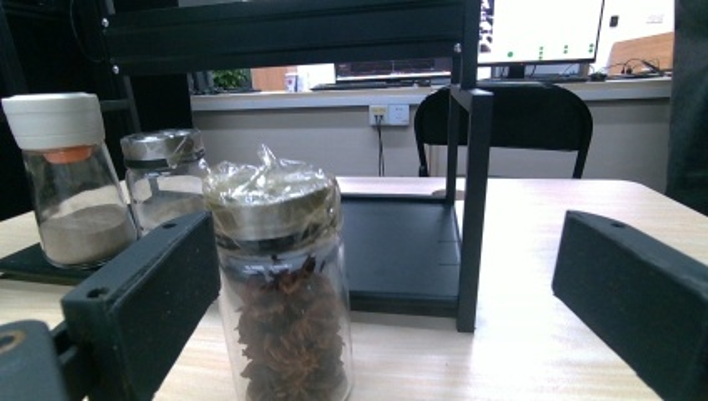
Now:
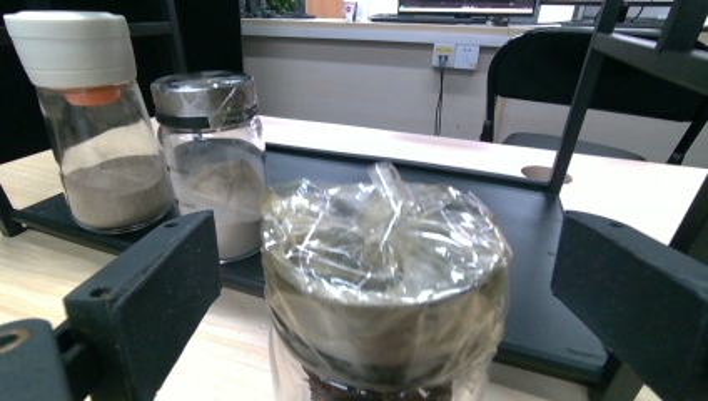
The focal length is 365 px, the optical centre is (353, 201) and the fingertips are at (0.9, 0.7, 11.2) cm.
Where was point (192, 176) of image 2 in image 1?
[153, 212]
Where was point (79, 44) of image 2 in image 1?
[59, 115]
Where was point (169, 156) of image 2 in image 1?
[134, 192]
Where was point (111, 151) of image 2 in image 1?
[81, 202]
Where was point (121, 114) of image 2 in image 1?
[91, 170]
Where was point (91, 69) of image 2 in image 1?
[68, 133]
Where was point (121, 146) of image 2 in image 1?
[89, 198]
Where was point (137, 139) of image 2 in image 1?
[105, 189]
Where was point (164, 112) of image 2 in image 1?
[131, 158]
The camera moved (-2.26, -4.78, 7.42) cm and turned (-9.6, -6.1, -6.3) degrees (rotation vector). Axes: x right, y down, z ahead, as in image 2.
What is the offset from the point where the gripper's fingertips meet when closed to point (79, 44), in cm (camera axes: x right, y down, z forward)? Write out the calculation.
In image 1: (59, 115)
Lens distortion: small
Without the rotation = (59, 115) rotated by (9.6, 6.1, 6.3) degrees = (117, 27)
Parallax in x = 117 − 79 = 38 px
Pixels from centre = 117 − 353 = -236 px
Depth = (focal length × move right − pixels from centre × move ahead) ÷ parallax = (365 × (-2.26) − (-236) × 7.42) ÷ 38 = (-824.9 − (-1751.12)) ÷ 38 = 926.22 ÷ 38 = 24.4 cm
Right of the camera ≈ -18.5 cm
Down from the camera ≈ -10.6 cm
From the fingertips = (right, down, depth) − fingertips = (-18.5, -10.6, 24.4) − (0.9, 0.7, 11.2) = (-19.4, -11.3, 13.2) cm
If I closed now, would that point be between the fingertips? no
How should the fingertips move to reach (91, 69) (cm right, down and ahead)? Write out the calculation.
In image 1: (68, 133)
Lens distortion: small
Without the rotation = (68, 133) rotated by (9.6, 6.1, 6.3) degrees = (125, 46)
Parallax in x = 125 − 91 = 34 px
Pixels from centre = 125 − 353 = -228 px
Depth = (focal length × move right − pixels from centre × move ahead) ÷ parallax = (365 × (-2.26) − (-228) × 7.42) ÷ 34 = (-824.9 − (-1691.76)) ÷ 34 = 866.86 ÷ 34 = 25.5 cm
Right of the camera ≈ -18.5 cm
Down from the camera ≈ -9.3 cm
From the fingertips = (right, down, depth) − fingertips = (-18.5, -9.3, 25.5) − (0.9, 0.7, 11.2) = (-19.4, -10.0, 14.3) cm
If I closed now, would that point be between the fingertips? no
